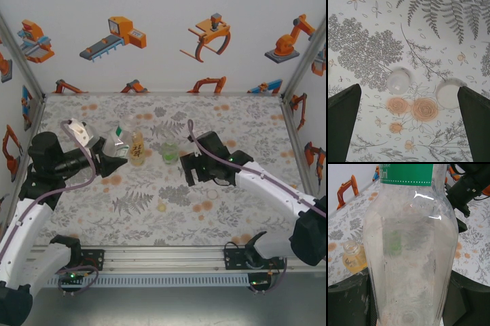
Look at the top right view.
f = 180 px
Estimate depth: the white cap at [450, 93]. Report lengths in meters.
0.24 m.

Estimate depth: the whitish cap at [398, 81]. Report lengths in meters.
0.25 m.

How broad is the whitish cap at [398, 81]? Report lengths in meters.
0.03 m.

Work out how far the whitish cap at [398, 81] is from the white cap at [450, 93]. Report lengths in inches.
3 in.

